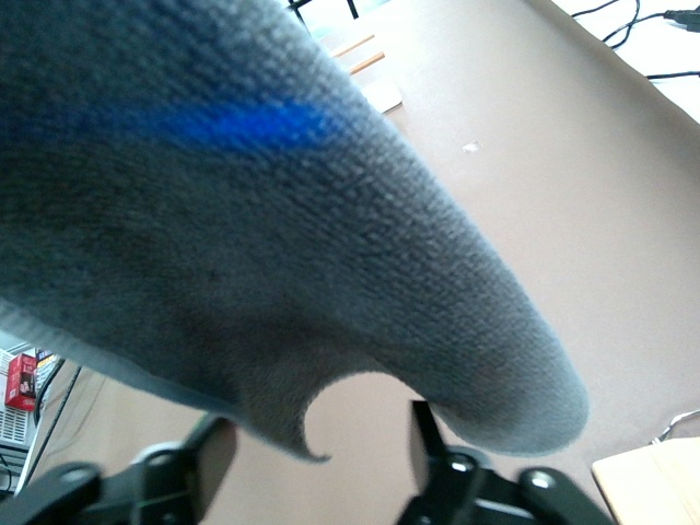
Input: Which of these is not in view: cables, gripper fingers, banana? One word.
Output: Banana
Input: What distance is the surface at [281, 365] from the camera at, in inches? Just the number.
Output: 5.6
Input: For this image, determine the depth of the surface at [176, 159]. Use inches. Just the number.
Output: 3.3
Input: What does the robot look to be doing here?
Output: It seems to be handling a piece of fabric over a table, maybe folding or moving it.
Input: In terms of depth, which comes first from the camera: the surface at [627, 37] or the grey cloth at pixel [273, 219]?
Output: grey cloth at pixel [273, 219]
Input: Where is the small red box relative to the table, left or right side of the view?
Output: The red box is off the table's edge, on the left side of the view.
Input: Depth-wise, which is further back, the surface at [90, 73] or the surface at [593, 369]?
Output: surface at [593, 369]
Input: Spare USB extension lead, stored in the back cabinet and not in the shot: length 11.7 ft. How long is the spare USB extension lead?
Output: The spare USB extension lead is 11.7 ft long.
